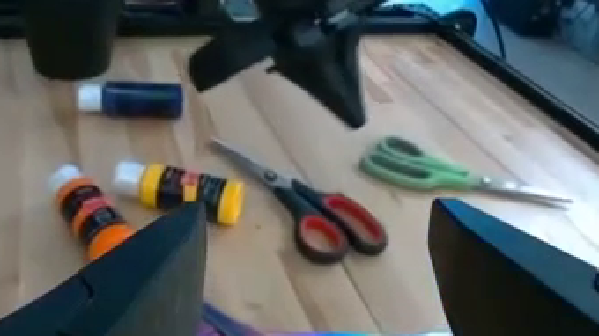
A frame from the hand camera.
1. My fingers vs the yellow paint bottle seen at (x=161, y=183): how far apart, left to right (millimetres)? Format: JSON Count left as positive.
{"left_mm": 101}
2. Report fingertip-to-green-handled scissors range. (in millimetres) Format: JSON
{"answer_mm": 445}
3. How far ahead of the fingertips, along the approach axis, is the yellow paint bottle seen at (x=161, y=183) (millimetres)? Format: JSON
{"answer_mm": 303}
